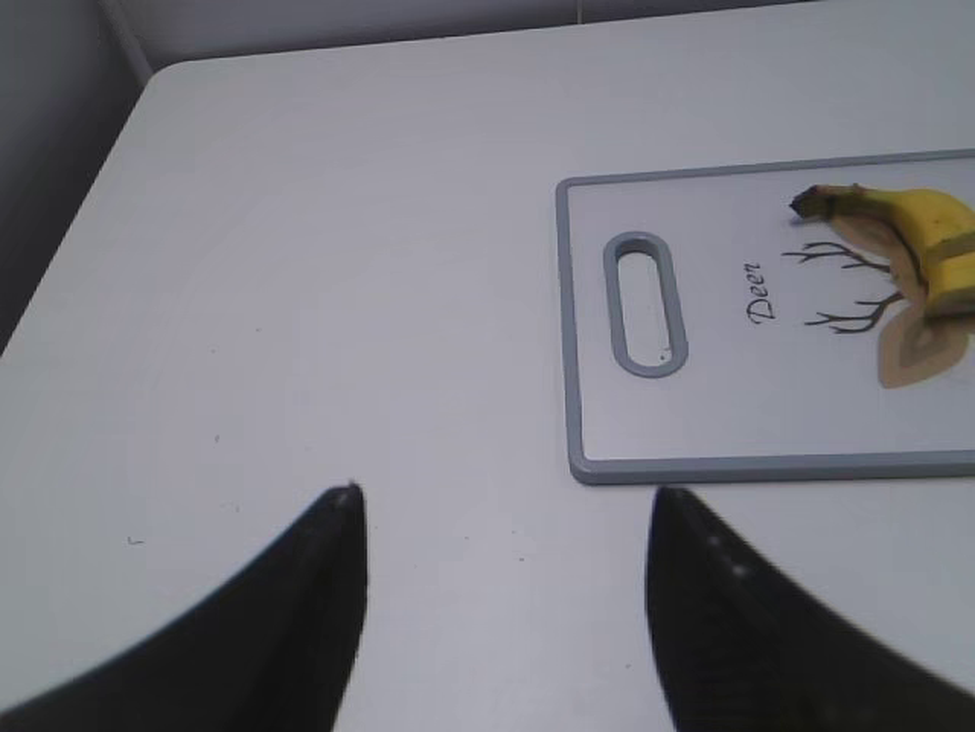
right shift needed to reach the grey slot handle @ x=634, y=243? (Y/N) Y
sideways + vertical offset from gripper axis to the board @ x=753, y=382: right: 132 mm, down: 83 mm
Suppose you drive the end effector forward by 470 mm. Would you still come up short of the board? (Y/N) N
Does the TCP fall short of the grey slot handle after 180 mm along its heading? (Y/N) Y
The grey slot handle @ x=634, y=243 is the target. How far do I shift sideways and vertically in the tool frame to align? right: 84 mm, down: 33 mm
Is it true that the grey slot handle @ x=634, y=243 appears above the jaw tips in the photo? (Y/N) Y
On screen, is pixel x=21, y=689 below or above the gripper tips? below
